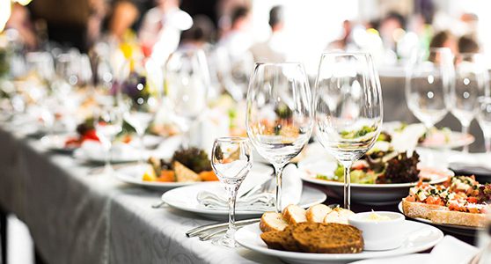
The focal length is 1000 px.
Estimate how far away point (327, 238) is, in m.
1.211
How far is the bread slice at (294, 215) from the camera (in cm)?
131.9
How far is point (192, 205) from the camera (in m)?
1.549
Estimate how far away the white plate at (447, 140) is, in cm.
199.6
